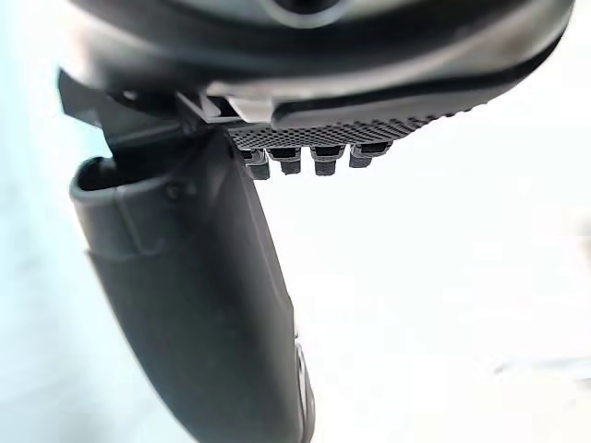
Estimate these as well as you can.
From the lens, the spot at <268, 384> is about 2.6 inches away.
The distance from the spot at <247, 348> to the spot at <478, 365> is 35.4 inches.
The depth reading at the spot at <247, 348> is 2.4 inches.
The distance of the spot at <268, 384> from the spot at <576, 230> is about 32.9 inches.
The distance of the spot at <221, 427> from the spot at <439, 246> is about 32.2 inches.
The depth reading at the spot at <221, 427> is 2.5 inches.
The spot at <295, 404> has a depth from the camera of 3.0 inches.
